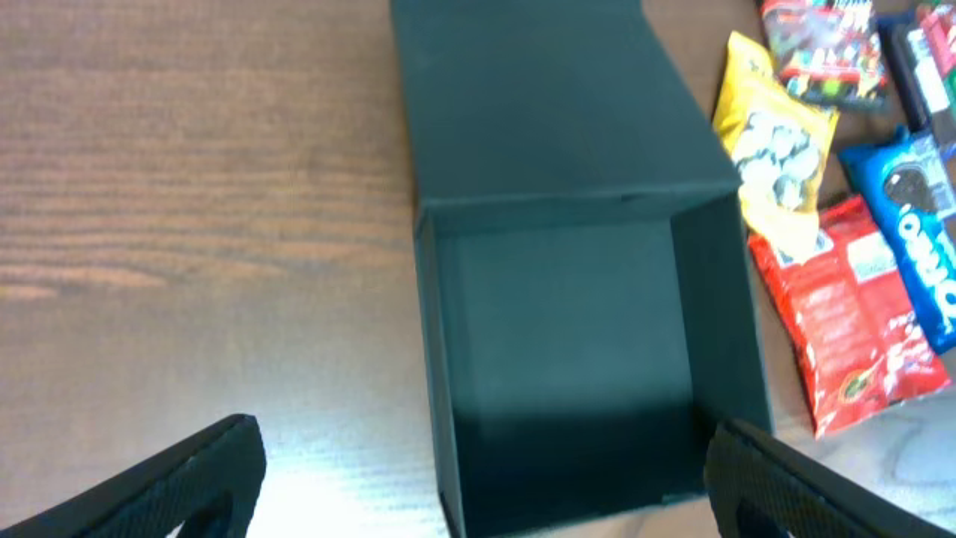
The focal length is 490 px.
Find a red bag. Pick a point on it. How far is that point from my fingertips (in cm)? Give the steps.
Where the fingertips would meet: pixel (477, 441), depth ~ 9.5 cm
Red bag: pixel (871, 366), depth ~ 36.3 cm
Ahead = object depth - fingertip depth = 36.3 - 9.5 = 26.8 cm
Right of the fingertips ~ 29.5 cm
Down from the fingertips ~ 4.0 cm
Straight-line distance = sqrt(ahead**2 + right**2 + down**2) = sqrt(26.8**2 + 29.5**2 + 4.0**2) = 40.1 cm
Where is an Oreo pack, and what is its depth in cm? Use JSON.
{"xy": [894, 171], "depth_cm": 37.4}
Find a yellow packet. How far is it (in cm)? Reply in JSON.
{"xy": [774, 129], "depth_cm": 36.3}
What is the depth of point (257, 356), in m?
0.312
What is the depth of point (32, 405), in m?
0.286
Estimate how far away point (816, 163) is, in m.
0.369
